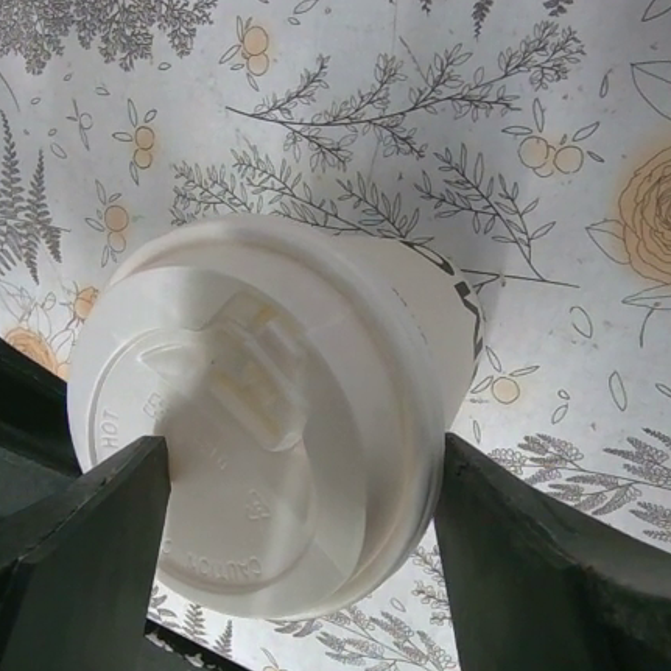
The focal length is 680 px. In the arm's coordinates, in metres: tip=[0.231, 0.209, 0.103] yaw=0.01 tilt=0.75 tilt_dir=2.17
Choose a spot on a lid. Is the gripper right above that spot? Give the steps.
Lid: pixel (256, 430)
Spot straight below the gripper: (296, 442)
Offset right in the image ~ 0.001 m
Offset up in the image ~ 0.010 m
Image right, in the arm's axes = (cos(yaw), sin(yaw)) = (cos(0.01), sin(0.01)) = (1.000, 0.010)
Image up, in the arm's axes = (-sin(yaw), cos(yaw)) = (-0.010, 1.000)
Move = offset right * image right + offset up * image up = 0.001 * (1.000, 0.010) + 0.010 * (-0.010, 1.000) = (0.001, 0.010) m
New position = tip + move = (0.231, 0.209) + (0.001, 0.010) = (0.232, 0.219) m
Distance to move = sqrt(0.001**2 + 0.010**2) = 0.010 m
Lined up (within 0.02 m)? 0.010 < 0.02, so yes
